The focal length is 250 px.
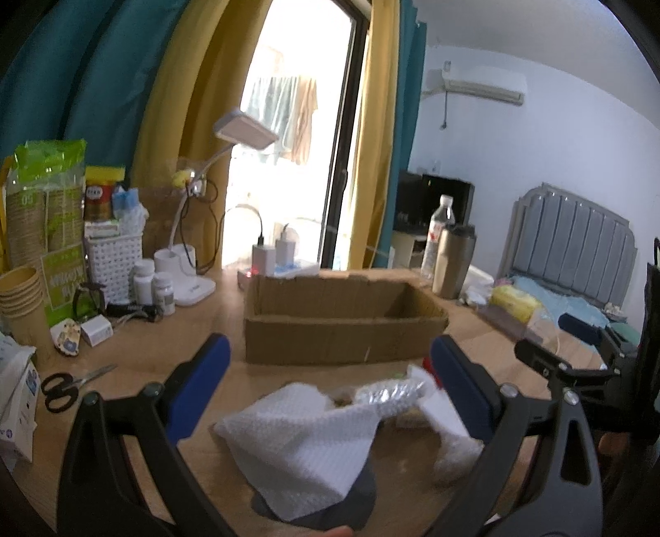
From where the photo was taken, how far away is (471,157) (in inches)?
73.15

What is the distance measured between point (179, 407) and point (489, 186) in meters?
2.42

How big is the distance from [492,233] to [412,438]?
2252mm

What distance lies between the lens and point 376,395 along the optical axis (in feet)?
0.53

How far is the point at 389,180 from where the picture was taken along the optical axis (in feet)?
4.02

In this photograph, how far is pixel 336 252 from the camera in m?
1.53

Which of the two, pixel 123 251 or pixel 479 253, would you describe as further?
pixel 479 253

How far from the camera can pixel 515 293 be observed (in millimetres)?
470

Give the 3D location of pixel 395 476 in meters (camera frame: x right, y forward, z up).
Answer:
(0.057, 0.155, -0.177)

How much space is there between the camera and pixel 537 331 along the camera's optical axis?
41.0cm

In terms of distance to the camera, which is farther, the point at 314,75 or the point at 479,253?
the point at 479,253

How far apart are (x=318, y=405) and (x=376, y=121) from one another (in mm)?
1172

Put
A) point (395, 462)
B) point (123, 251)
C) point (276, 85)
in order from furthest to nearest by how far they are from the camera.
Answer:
point (276, 85) > point (123, 251) > point (395, 462)

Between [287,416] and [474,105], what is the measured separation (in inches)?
103.42

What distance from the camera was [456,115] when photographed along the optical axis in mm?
1842

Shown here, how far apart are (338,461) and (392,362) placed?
200 millimetres

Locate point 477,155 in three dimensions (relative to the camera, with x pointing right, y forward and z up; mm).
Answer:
(1337, 1830, 997)

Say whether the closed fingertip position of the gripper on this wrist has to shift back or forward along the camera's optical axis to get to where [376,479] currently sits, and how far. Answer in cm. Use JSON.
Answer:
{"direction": "forward", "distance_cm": 2.2}

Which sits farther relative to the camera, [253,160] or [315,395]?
[253,160]

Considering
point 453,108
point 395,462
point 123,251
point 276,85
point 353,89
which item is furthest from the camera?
point 453,108

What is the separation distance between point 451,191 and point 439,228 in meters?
1.49

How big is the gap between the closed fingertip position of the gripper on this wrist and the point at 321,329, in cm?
13.9

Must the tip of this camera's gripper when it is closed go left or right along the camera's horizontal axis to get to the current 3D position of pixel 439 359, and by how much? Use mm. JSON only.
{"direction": "right", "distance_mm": 51}

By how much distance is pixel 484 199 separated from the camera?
1883 mm

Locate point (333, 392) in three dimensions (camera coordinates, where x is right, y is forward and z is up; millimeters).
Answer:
(6, 253, -137)

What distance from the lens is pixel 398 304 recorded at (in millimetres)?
425

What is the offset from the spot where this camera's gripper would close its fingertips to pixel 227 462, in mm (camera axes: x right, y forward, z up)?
(-82, 17, -125)
